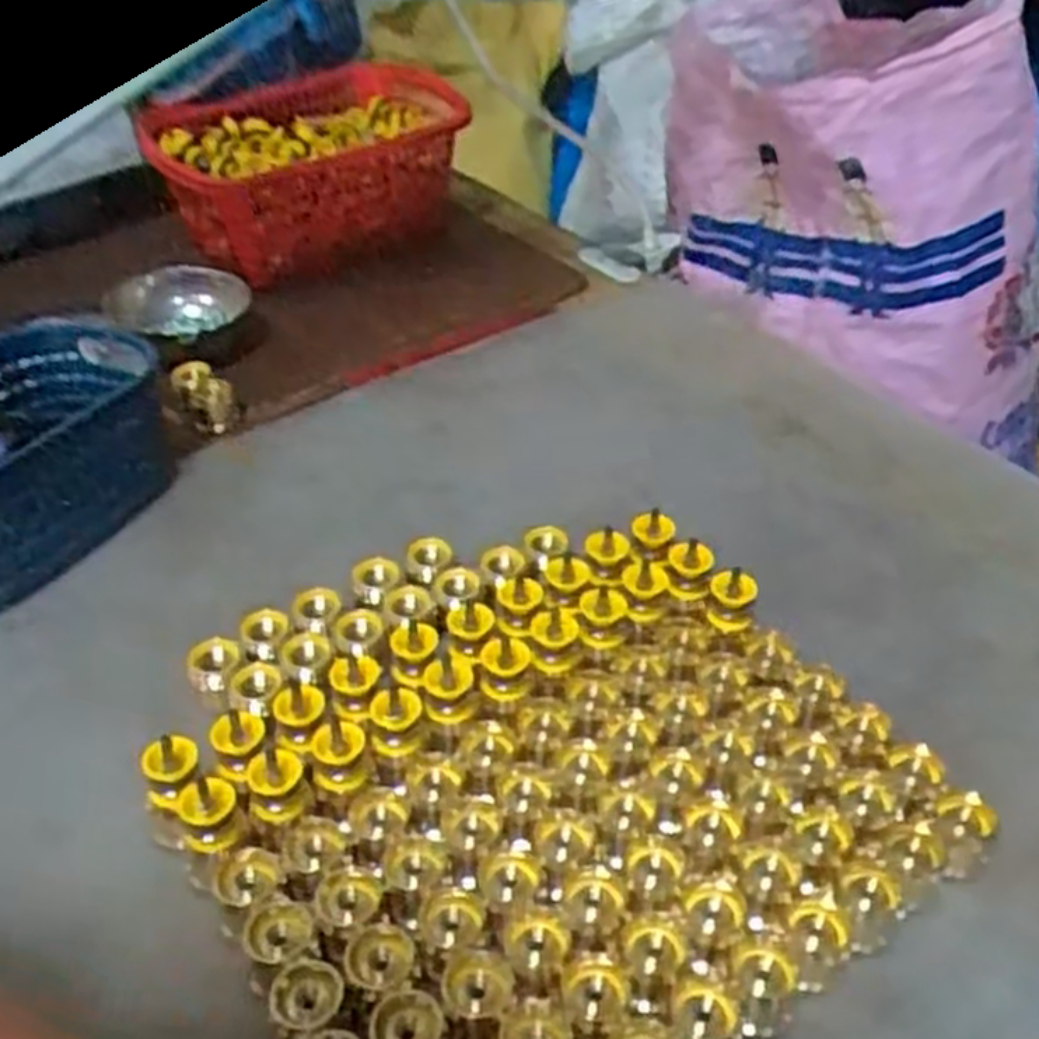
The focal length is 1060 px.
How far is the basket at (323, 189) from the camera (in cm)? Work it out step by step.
Edge pixels: (162, 179), (470, 109)
True size ≈ 30.1 cm
Size in pixels = sqrt((470 - 162)^2 + (179 - 109)^2) = 316 px
Depth = focal length * true size / size in pixels = 1060 * 30.1 / 316 = 101.0 cm
